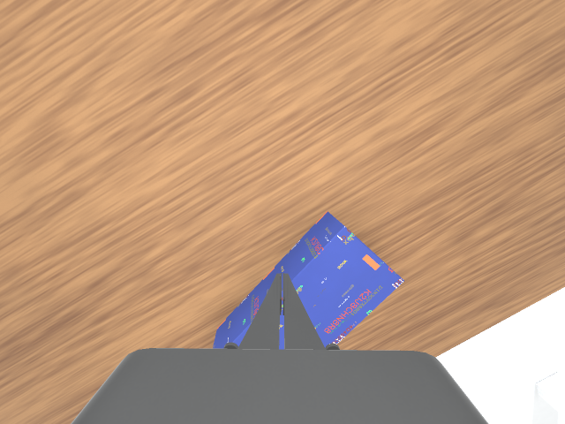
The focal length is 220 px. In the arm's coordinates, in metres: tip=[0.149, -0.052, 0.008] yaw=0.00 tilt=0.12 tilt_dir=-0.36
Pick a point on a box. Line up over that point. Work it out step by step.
Box: at (321, 283)
Going straight down, the gripper lands at: (276, 248)
Offset right in the image ≈ 0.030 m
Offset up in the image ≈ -0.011 m
Image right, in the arm's axes = (cos(yaw), sin(yaw)) = (cos(0.00), sin(0.00)) = (1.000, 0.000)
Image up, in the arm's axes = (-sin(yaw), cos(yaw)) = (0.000, 1.000)
Move = offset right · image right + offset up · image up = 0.030 · (1.000, 0.000) + (-0.011) · (0.000, 1.000) = (0.030, -0.011) m
Target = tip + move = (0.149, -0.052) + (0.030, -0.011) = (0.179, -0.063) m
Length of the move = √(0.030² + (-0.011)²) = 0.032 m
Lined up before the move (within 0.02 m)? 0.032 ≥ 0.02, so no
